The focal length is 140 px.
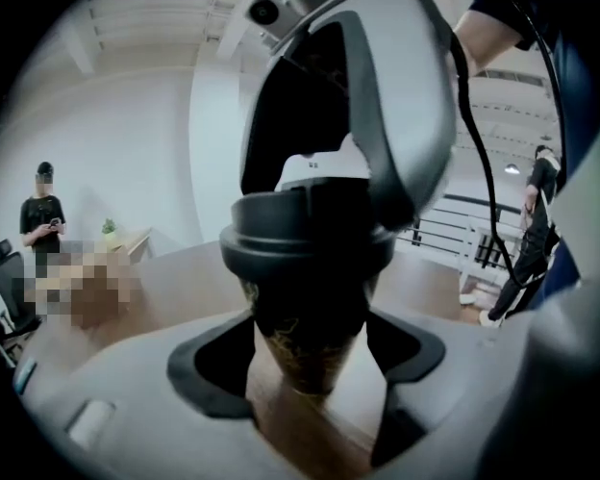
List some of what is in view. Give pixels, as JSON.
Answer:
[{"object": "cup", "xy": [305, 317]}]

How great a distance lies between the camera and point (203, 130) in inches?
42.53

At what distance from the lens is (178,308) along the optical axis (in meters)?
0.226

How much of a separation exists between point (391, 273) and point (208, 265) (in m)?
0.512

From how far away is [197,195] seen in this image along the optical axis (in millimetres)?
1259

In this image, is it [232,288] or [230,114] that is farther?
[230,114]

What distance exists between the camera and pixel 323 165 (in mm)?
2416

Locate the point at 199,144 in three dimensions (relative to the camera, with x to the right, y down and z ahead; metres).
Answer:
(-1.000, -0.938, 1.113)

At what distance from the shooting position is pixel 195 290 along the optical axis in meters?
0.283

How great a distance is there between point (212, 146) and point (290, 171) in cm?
115.5

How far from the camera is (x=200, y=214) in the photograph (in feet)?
4.346

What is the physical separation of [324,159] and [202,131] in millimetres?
1966

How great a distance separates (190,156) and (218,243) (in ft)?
3.997

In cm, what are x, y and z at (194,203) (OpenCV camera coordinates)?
(-120.6, -41.5, 142.7)

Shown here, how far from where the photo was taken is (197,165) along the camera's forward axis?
3.841 ft

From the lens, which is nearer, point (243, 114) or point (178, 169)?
point (178, 169)

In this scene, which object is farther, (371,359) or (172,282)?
(172,282)

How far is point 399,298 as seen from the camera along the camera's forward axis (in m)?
0.236
